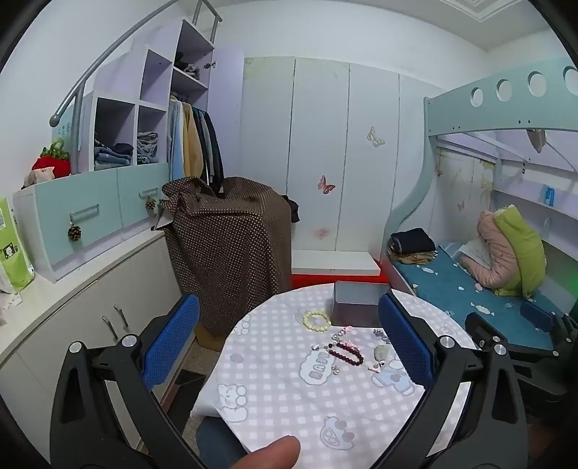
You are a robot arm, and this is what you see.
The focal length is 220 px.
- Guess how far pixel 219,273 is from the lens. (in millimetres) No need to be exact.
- Approximately 929 mm.
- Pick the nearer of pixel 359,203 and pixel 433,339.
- Pixel 433,339.
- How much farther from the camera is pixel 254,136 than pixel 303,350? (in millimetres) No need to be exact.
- Approximately 1045 mm.
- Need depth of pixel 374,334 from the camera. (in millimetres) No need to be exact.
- Approximately 428 mm.
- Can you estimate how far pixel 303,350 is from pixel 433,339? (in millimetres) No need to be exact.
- Approximately 382 mm.
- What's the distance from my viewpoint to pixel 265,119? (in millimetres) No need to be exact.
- Approximately 1396 mm.
